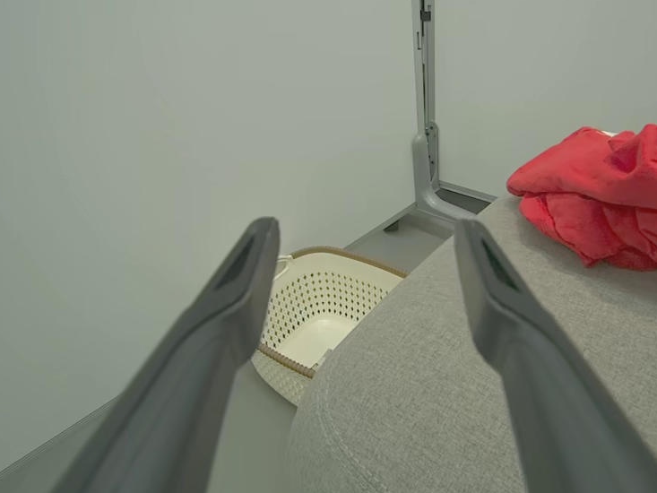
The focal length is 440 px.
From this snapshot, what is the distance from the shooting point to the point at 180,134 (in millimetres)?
597

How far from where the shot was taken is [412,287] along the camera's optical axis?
0.381 meters

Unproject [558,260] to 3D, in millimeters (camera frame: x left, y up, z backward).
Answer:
(-192, -12, -356)

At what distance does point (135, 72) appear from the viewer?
1.745 feet

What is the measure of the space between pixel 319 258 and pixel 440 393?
1.729 ft

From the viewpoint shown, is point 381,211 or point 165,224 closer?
point 165,224

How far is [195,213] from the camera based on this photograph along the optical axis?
0.655 meters

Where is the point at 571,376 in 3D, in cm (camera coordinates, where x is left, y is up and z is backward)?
(-3.9, -2.1, -6.9)

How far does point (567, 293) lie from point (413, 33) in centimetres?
67.4

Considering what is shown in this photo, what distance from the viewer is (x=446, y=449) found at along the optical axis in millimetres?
260

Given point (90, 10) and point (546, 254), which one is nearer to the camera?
point (546, 254)

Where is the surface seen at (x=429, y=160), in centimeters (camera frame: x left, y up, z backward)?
(-24.9, 20.9, -104.9)

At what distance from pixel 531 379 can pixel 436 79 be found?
3.292 ft

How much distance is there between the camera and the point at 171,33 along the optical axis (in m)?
0.540

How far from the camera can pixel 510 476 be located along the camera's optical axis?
9.45 inches

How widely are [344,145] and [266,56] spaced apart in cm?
22.9

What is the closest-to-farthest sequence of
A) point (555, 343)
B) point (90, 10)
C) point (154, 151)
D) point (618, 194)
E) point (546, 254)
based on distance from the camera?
point (555, 343)
point (618, 194)
point (546, 254)
point (90, 10)
point (154, 151)

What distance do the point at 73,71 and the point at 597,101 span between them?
0.825 meters

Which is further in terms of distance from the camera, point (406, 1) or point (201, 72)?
point (406, 1)

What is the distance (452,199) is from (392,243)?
22.3 cm

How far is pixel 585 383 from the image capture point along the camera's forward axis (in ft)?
0.222

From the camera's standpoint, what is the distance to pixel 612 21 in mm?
672

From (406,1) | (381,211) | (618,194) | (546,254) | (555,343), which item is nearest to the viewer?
(555,343)
